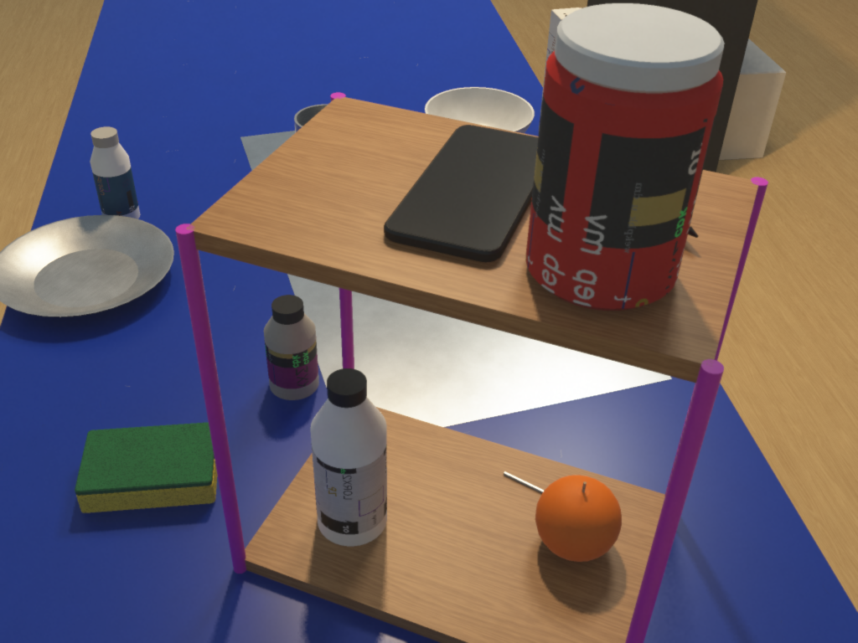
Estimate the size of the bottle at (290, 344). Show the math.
Physical size ≈ 10.9 cm
Endpoints: (286, 294), (295, 400)
Size in pixels = √((295 - 286)² + (400 - 294)²) = 106 px
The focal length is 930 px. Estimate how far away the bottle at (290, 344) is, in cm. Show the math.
Depth = focal length · physical size / size in pixels = 930 · 10.9 / 106 = 95.6 cm
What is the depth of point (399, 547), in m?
0.769
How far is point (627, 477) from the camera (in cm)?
85.4
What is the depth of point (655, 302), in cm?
51.4
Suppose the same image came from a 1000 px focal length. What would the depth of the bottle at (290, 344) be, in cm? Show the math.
Depth = focal length · physical size / size in pixels = 1000 · 10.9 / 106 = 102.8 cm
